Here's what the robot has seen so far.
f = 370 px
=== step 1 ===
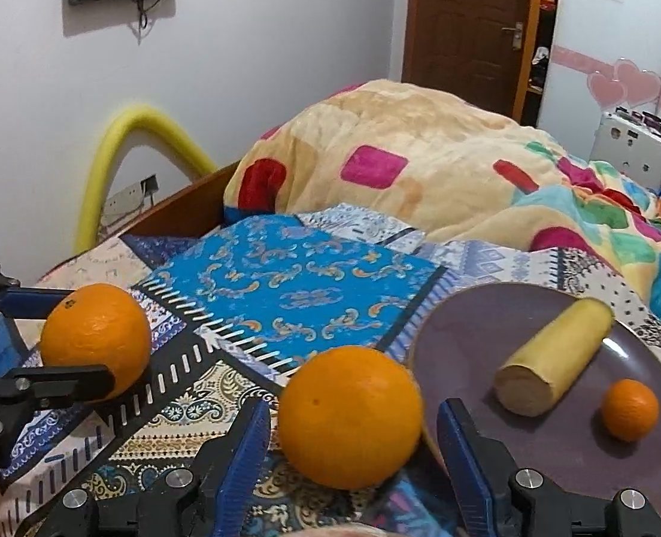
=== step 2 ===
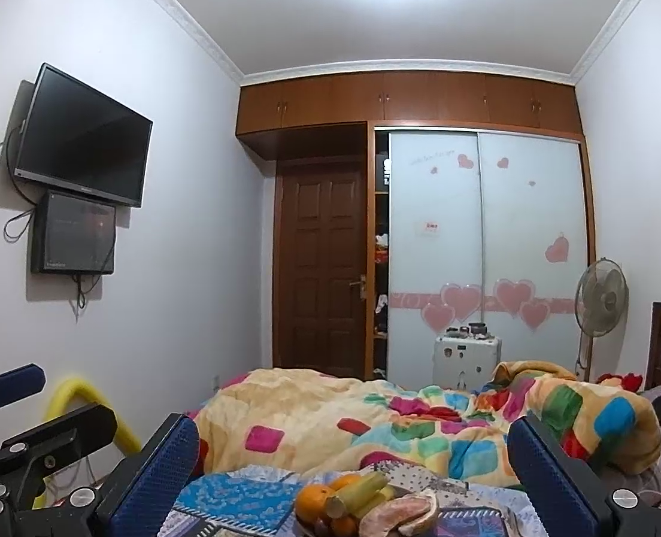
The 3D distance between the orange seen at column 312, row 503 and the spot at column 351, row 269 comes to 263.5 cm.
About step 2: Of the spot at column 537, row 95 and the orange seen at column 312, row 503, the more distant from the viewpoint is the spot at column 537, row 95.
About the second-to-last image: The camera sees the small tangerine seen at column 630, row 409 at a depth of 13.8 cm.
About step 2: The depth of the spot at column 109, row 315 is 143.7 cm.
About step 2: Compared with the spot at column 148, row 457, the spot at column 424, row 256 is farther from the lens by 226.5 cm.
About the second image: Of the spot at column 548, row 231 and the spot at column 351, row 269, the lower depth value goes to the spot at column 548, row 231.
